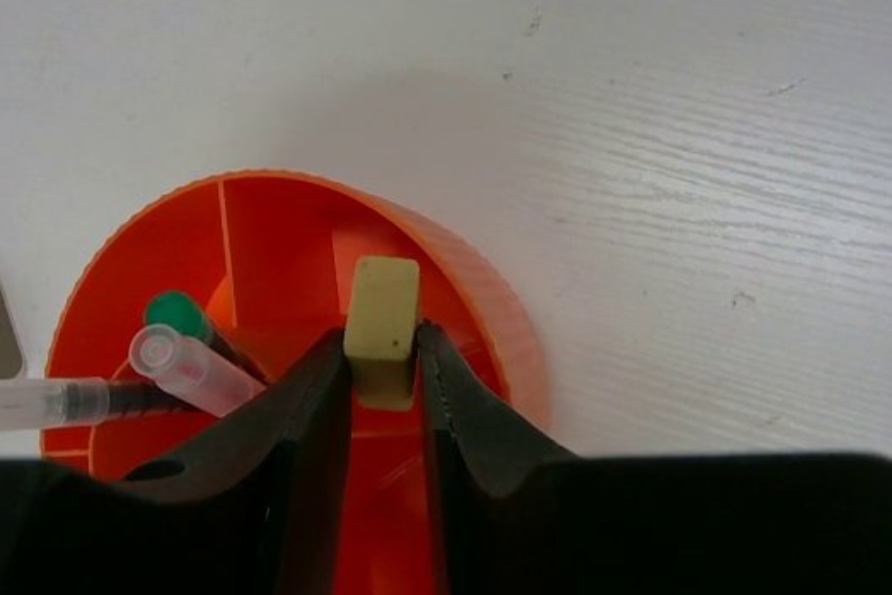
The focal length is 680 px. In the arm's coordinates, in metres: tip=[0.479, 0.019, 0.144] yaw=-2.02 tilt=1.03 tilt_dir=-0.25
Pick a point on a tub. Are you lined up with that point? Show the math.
Tub: at (474, 287)
Where the gripper would land if it went straight down: (385, 340)
Error right in the picture ≈ 0.012 m
Error up in the picture ≈ 0.014 m
Picture right, in the arm's axes = (cos(yaw), sin(yaw)) = (cos(-2.02), sin(-2.02)) = (-0.434, -0.901)
Picture up, in the arm's axes = (-sin(yaw), cos(yaw)) = (0.901, -0.434)
Move = error right · picture right + error up · picture up = 0.012 · (-0.434, -0.901) + 0.014 · (0.901, -0.434) = (0.007, -0.017) m
New position = tip + move = (0.479, 0.019) + (0.007, -0.017) = (0.486, 0.002) m
Length of the move = √(0.007² + (-0.017)²) = 0.018 m
Lined up (within 0.02 m)? 0.018 < 0.02, so yes
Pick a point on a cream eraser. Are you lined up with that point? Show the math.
Cream eraser: at (381, 323)
Where the gripper would land if it went straight down: (385, 340)
Error right in the picture ≈ 0.006 m
Error up in the picture ≈ 0.004 m
Picture right, in the arm's axes = (cos(yaw), sin(yaw)) = (cos(-2.02), sin(-2.02)) = (-0.434, -0.901)
Picture up, in the arm's axes = (-sin(yaw), cos(yaw)) = (0.901, -0.434)
Move = error right · picture right + error up · picture up = 0.006 · (-0.434, -0.901) + 0.004 · (0.901, -0.434) = (0.001, -0.007) m
New position = tip + move = (0.479, 0.019) + (0.001, -0.007) = (0.480, 0.012) m
Length of the move = √(0.001² + (-0.007)²) = 0.007 m
Lined up (within 0.02 m)? 0.007 < 0.02, so yes
